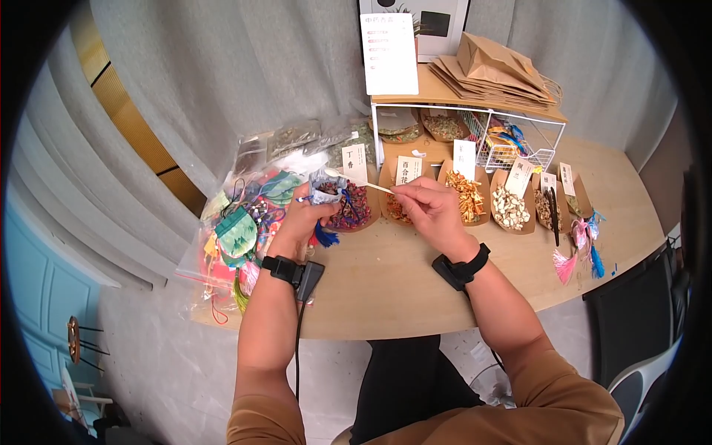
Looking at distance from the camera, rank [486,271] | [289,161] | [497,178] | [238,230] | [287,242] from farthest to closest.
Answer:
[289,161], [497,178], [238,230], [287,242], [486,271]

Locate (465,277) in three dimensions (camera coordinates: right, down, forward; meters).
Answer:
(0.166, 0.083, 0.300)

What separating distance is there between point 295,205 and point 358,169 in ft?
0.648

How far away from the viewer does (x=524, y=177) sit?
423 millimetres

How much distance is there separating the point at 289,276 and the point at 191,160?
1.344ft

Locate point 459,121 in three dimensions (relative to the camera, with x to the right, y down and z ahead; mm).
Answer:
(299, -279, 541)

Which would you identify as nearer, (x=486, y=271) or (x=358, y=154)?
(x=486, y=271)

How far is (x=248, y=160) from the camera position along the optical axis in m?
0.549

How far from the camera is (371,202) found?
468 millimetres

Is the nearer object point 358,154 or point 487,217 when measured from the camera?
point 487,217

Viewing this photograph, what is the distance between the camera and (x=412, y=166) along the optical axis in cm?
48.7

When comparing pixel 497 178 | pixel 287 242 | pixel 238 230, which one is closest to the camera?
pixel 287 242

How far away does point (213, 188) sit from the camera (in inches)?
20.89

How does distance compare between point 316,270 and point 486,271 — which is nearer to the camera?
point 486,271

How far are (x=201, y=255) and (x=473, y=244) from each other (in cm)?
54.0

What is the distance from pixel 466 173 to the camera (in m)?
0.476

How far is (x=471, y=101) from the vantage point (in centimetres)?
35.7

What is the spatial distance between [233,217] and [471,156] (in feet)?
1.767

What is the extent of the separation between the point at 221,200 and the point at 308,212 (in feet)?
0.966

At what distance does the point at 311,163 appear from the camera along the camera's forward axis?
0.532 m

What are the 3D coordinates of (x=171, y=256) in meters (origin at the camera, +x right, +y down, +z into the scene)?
(-0.758, 0.147, 0.719)

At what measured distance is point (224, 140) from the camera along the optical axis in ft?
1.836

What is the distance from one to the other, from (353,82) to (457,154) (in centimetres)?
31.9
